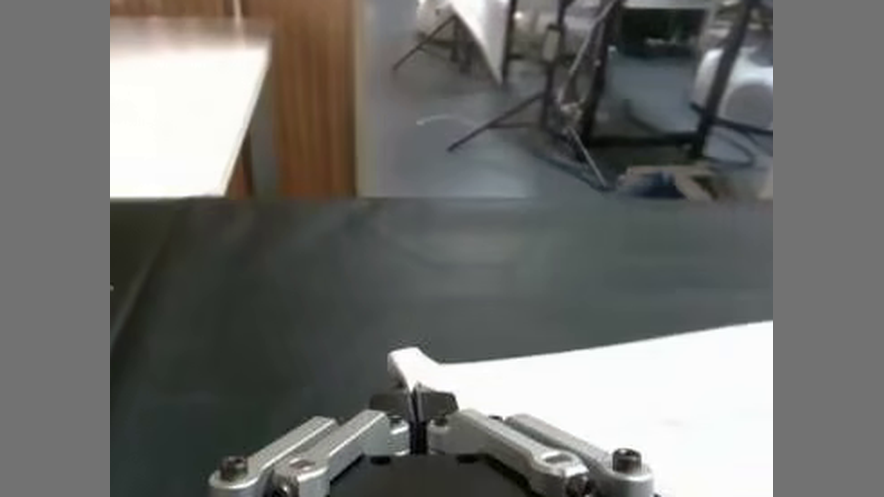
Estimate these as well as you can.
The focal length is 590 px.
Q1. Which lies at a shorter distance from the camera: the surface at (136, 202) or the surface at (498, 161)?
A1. The surface at (136, 202).

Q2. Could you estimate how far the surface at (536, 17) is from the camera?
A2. Approximately 3.35m.

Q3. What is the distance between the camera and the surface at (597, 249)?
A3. Approximately 0.44m.

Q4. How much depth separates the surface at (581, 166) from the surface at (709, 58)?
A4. Approximately 0.49m.

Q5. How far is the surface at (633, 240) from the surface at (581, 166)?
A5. Approximately 1.98m.

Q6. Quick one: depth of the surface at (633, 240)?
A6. Approximately 0.45m.

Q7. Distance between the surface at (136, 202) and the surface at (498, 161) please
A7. Approximately 2.00m.

